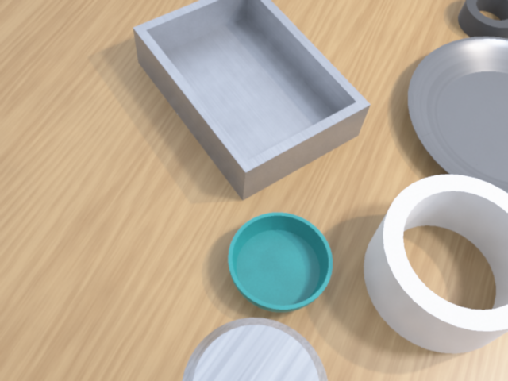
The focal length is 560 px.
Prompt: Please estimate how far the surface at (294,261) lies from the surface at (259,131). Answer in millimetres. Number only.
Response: 102

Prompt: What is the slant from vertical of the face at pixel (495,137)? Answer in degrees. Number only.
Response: 90

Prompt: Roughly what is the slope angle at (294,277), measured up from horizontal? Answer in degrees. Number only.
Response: 0

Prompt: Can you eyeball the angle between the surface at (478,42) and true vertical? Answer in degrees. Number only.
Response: 63

